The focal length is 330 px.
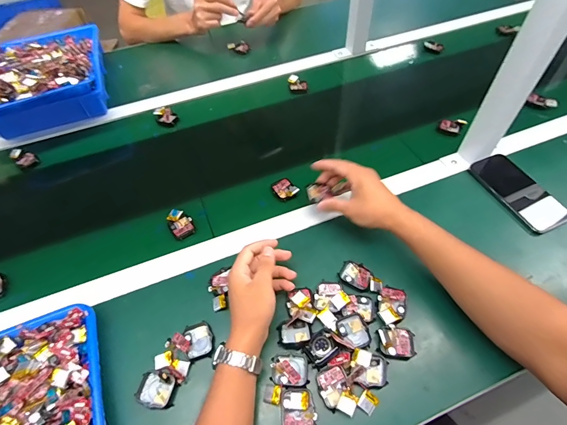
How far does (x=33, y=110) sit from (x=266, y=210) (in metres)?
0.505

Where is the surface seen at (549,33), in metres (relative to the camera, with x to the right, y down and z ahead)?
(0.343, -0.231, 0.424)

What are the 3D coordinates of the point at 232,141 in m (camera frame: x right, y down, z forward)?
(-0.177, -0.244, 1.136)

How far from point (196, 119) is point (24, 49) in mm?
459

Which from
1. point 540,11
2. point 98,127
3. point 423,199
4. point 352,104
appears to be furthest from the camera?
point 352,104

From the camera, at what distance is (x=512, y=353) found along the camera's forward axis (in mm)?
384

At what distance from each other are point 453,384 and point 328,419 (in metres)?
0.156

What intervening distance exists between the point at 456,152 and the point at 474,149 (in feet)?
0.098

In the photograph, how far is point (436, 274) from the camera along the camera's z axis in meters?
0.435

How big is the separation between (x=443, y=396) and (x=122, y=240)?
508mm

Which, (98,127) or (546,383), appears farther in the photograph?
(98,127)

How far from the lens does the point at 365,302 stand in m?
0.453

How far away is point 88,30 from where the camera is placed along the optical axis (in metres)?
0.842

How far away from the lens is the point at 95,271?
1.632 feet

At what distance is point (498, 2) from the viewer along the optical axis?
969 mm

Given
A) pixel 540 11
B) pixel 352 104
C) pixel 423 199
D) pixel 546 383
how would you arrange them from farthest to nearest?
pixel 352 104 > pixel 423 199 > pixel 540 11 > pixel 546 383

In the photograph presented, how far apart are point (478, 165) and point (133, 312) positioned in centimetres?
61.6

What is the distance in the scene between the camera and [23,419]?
36.3 cm

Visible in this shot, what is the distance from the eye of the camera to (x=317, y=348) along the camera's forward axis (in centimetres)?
41.9

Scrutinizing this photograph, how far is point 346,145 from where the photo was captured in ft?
3.762

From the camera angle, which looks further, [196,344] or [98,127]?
[98,127]

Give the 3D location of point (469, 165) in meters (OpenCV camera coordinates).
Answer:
(0.331, -0.084, 0.586)

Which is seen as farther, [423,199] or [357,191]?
[423,199]
